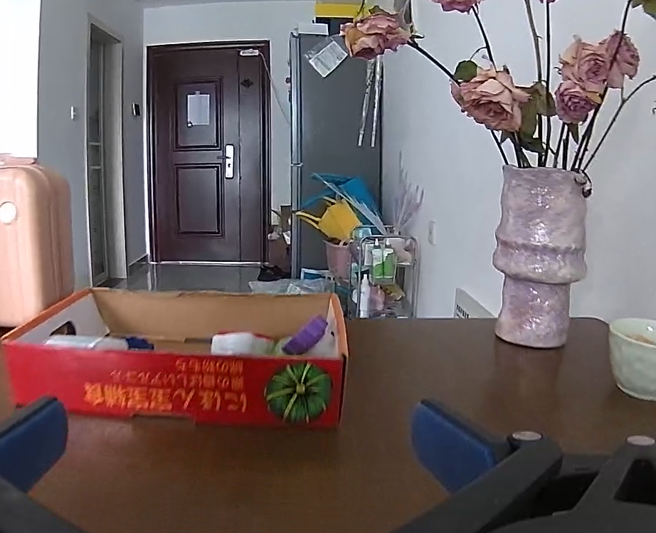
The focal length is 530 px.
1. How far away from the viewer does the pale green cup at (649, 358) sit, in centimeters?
Looks like 49.3 cm.
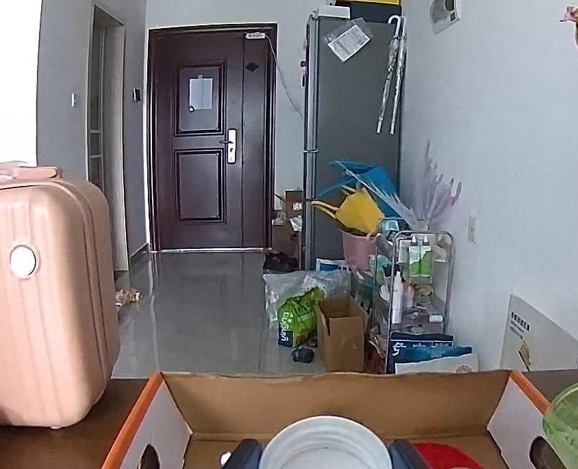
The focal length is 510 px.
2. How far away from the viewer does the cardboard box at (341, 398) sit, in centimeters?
Looks like 43.5 cm.
